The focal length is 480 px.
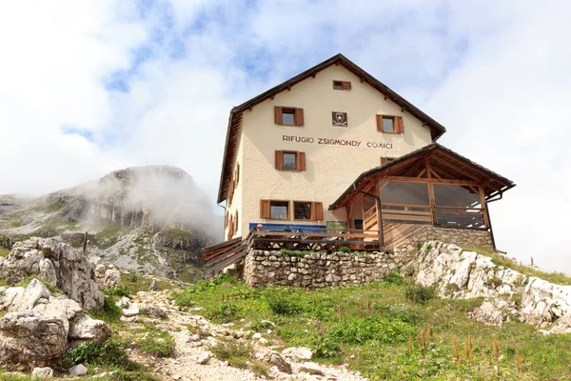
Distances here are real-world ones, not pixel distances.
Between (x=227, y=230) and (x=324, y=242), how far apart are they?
12.5 m

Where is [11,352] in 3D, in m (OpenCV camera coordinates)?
(-4.42, 2.62, 7.69)

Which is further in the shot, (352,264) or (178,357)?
(352,264)

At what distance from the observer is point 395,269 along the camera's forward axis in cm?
2219

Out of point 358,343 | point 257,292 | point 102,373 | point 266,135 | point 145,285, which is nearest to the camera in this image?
point 102,373

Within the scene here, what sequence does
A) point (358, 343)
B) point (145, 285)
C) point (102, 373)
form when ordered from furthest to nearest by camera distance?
point (145, 285), point (358, 343), point (102, 373)

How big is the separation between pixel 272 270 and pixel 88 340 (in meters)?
13.1

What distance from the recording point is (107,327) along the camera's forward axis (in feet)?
30.8

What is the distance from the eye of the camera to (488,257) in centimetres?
1698

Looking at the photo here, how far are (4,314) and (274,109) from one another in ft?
71.9

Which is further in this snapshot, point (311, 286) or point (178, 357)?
point (311, 286)

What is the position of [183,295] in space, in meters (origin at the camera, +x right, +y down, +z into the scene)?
(-4.22, 4.33, 19.61)

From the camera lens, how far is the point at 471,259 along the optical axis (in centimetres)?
1748

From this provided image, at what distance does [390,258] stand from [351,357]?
11.9 m

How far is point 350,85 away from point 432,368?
77.0 feet

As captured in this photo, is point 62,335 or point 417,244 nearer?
point 62,335

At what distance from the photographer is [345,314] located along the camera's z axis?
49.7 feet

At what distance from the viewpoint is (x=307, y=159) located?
1111 inches

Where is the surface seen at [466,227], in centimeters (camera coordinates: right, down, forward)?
(875, 177, 2295)

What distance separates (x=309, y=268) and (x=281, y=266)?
132 cm

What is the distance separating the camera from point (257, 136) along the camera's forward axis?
2819 centimetres

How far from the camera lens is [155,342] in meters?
10.2

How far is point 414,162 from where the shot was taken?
78.7ft
